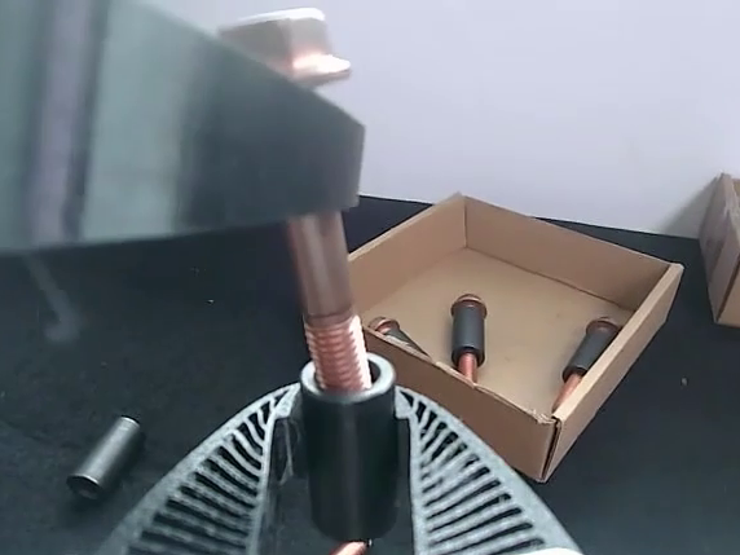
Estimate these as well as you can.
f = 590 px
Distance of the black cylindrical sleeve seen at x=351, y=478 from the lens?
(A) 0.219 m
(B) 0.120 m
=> B
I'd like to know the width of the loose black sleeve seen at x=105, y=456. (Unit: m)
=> 0.020 m
